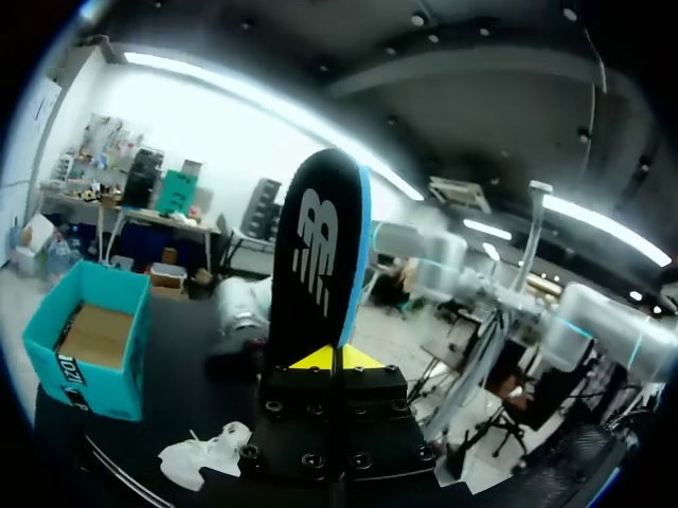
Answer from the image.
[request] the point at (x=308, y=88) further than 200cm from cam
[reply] Yes
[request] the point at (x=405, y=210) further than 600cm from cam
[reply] No
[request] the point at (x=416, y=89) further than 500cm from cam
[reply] No
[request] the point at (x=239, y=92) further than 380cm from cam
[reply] No
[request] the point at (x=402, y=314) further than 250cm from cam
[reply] Yes
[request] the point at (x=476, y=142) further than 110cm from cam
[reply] Yes
